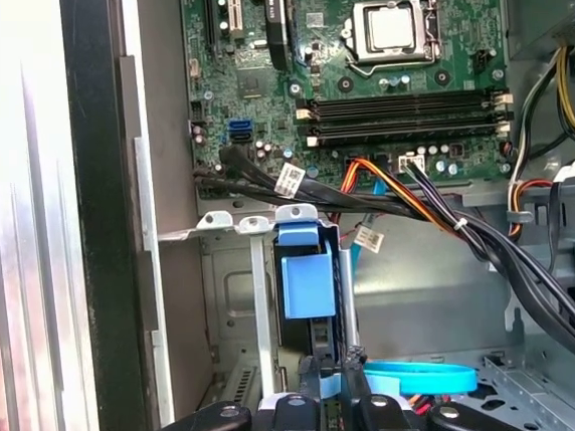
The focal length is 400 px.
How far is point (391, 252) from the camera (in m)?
0.325
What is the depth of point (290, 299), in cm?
16.7
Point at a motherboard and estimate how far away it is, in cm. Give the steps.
Pixel: (319, 70)
Edges: (189, 79), (506, 79)
Size in the image = 506 - 189 = 317 px
Physical size ~ 24.4 cm
Distance from the camera = focal length * physical size / size in the image = 400 * 24.4 / 317 = 30.8 cm
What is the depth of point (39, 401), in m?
0.325
